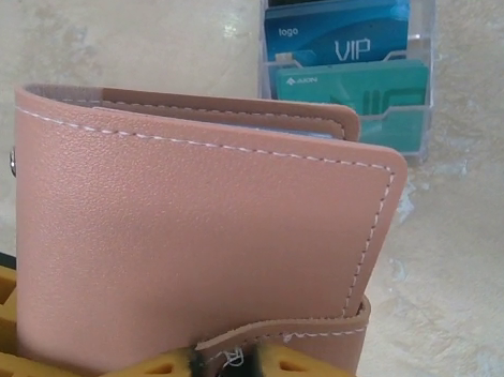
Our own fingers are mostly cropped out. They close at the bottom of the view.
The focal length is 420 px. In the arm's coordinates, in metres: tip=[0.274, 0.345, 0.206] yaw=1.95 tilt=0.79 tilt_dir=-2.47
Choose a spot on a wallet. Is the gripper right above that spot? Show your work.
Wallet: pixel (196, 237)
Going straight down, the gripper lands at: (227, 365)
Error right in the picture ≈ 0.000 m
Error up in the picture ≈ 0.025 m
Picture right, in the arm's axes = (cos(yaw), sin(yaw)) = (cos(1.95), sin(1.95)) = (-0.370, 0.929)
Picture up, in the arm's axes = (-sin(yaw), cos(yaw)) = (-0.929, -0.370)
Move = error right × picture right + error up × picture up = 0.000 × (-0.370, 0.929) + 0.025 × (-0.929, -0.370) = (-0.023, -0.009) m
New position = tip + move = (0.274, 0.345) + (-0.023, -0.009) = (0.251, 0.336) m
Distance to move = √((-0.023)² + (-0.009)²) = 0.025 m
Lined up (within 0.02 m)? 0.025 ≥ 0.02, so no
